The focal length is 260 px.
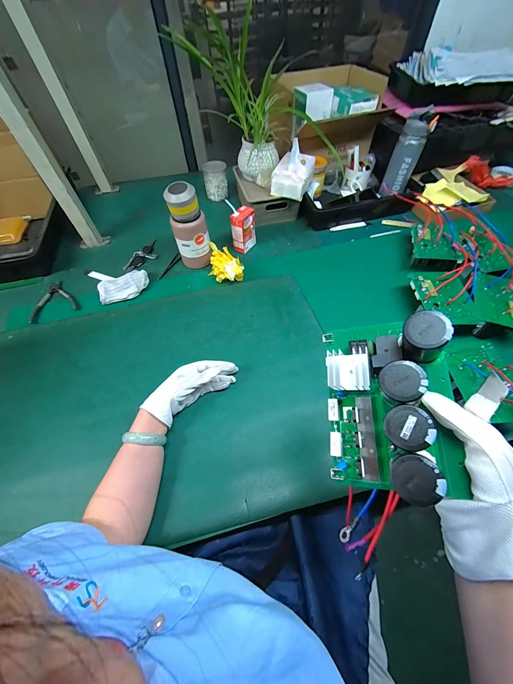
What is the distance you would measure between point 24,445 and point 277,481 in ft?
1.506

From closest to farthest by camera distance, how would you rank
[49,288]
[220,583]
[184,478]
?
[220,583] < [184,478] < [49,288]

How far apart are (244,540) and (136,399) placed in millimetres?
322

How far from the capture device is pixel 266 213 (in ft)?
2.652

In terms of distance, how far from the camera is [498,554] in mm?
187

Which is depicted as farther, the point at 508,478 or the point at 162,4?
the point at 162,4

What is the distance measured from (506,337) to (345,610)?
628mm

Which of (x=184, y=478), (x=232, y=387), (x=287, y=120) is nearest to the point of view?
(x=184, y=478)

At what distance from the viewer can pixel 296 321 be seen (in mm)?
618

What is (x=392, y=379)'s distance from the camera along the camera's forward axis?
0.695 ft

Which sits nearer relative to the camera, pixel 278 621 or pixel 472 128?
pixel 278 621

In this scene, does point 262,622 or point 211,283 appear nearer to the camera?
point 262,622

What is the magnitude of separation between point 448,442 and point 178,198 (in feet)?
2.109

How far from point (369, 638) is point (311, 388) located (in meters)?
0.402

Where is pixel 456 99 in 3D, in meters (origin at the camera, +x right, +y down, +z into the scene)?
(0.641, -0.776, 0.822)

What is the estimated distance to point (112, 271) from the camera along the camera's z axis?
28.21 inches

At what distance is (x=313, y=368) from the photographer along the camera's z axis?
1.778 ft

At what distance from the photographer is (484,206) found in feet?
2.619

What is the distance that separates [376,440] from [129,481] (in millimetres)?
354

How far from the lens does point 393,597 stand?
835 mm

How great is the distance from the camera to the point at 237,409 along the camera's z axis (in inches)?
19.73

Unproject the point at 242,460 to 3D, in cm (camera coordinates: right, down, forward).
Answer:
(-2.5, 20.7, 44.8)

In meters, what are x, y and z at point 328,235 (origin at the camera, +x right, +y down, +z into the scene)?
(0.225, -0.334, 0.806)
